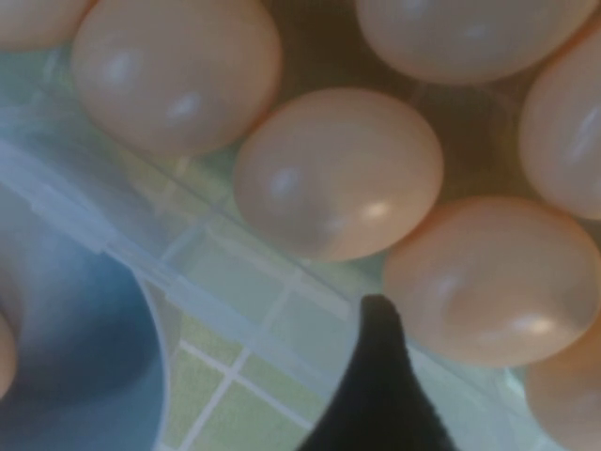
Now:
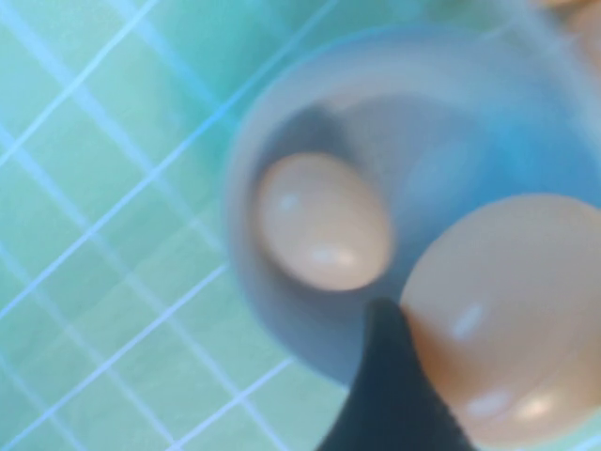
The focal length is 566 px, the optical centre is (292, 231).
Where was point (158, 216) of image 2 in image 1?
out of view
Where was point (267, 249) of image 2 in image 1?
out of view
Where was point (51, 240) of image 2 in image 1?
out of view
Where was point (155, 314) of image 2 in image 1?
out of view
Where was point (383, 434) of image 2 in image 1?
on the gripper
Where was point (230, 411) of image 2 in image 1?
out of view
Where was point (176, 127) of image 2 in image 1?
out of view
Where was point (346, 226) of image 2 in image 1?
out of view
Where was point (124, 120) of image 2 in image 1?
out of view
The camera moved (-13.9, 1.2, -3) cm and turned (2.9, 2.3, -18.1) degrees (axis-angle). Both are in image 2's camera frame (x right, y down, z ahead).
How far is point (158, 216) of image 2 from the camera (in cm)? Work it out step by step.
In image 1: out of view, so can't triangulate
Depth ≈ 23.9 cm
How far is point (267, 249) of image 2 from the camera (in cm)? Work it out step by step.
In image 1: out of view, so can't triangulate
Depth ≈ 20.1 cm
